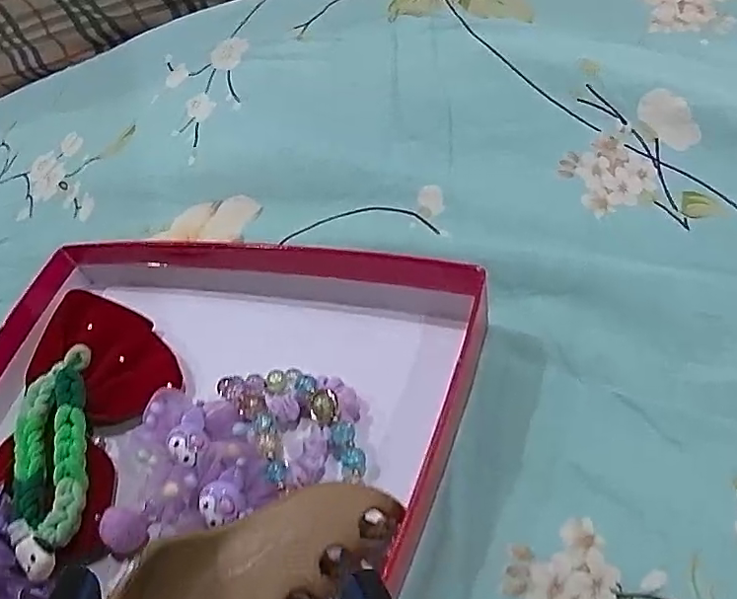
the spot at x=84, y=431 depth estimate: 20.0 centimeters
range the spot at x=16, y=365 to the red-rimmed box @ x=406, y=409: 18.6 centimeters
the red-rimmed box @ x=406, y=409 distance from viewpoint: 20.9 centimeters
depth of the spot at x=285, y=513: 15.3 centimeters
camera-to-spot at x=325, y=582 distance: 14.8 centimeters
